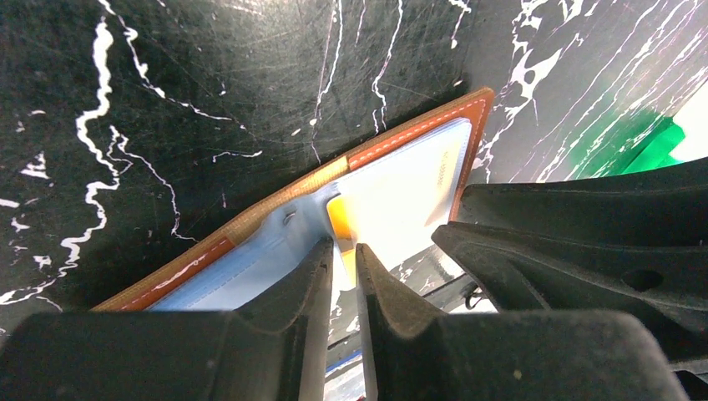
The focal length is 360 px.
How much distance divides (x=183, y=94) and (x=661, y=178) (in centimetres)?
16.2

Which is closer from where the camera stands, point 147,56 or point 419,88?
point 147,56

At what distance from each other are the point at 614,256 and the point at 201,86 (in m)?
0.132

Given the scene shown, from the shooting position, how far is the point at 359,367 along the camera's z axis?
1.497 feet

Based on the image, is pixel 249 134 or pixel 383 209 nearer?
pixel 249 134

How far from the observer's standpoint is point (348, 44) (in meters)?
0.086

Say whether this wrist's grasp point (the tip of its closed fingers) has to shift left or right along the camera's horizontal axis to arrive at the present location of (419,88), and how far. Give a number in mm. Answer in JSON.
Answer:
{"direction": "right", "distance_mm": 25}

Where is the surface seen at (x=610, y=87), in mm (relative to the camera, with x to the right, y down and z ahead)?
(147, -65, 199)

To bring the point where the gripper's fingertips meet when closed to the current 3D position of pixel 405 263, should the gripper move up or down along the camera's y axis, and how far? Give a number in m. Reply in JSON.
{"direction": "down", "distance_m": 0.022}

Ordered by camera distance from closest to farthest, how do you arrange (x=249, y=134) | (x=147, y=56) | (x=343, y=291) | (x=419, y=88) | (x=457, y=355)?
(x=457, y=355) < (x=147, y=56) < (x=249, y=134) < (x=419, y=88) < (x=343, y=291)

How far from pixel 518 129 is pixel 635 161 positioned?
0.328m

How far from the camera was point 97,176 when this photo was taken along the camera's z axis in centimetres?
7.7

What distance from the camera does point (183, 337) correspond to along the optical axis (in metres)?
0.032

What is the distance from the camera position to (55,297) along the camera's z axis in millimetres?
97

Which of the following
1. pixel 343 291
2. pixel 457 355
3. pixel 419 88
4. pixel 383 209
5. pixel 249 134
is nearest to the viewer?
pixel 457 355

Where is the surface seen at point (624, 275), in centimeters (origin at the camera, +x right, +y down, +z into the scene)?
(8.7, 2.2, 11.2)

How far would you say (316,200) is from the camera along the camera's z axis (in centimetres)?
11.9

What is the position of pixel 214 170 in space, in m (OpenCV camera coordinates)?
(-0.034, -0.009, 0.093)

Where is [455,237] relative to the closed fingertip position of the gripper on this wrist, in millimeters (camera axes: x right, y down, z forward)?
(50, -3, 11)

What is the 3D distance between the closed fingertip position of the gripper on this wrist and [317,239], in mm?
15

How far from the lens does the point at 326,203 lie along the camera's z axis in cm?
12.3

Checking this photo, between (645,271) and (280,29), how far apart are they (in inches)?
4.90

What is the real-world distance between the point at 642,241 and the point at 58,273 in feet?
0.638

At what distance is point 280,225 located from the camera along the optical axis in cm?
11.6

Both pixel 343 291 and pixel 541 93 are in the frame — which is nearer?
pixel 541 93

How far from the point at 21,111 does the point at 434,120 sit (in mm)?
105

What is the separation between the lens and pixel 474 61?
11.7 cm
